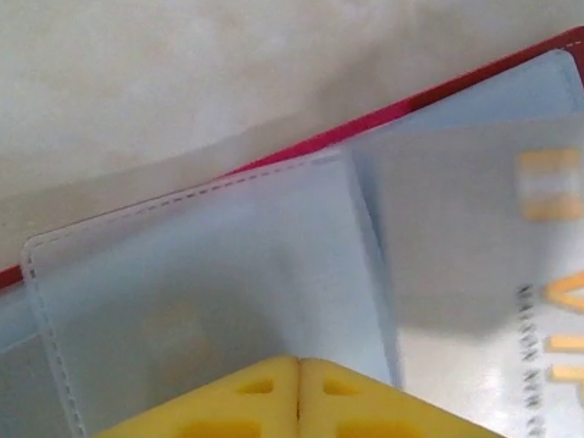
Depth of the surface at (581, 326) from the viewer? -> 8.8 centimeters, roughly.
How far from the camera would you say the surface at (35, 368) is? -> The surface at (35, 368) sits about 8.0 centimeters away.
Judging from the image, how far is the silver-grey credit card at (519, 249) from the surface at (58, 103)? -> I'd say 7.6 centimeters.
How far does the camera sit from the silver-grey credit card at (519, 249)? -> It's 8.8 centimeters away.
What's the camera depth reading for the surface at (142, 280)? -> Its depth is about 8.4 centimeters.
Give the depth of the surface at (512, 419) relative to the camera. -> It's 9.4 centimeters away.
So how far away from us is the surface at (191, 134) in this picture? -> Roughly 9.8 centimeters from the viewpoint.
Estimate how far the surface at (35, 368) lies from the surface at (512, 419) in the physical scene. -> Approximately 7.4 centimeters.
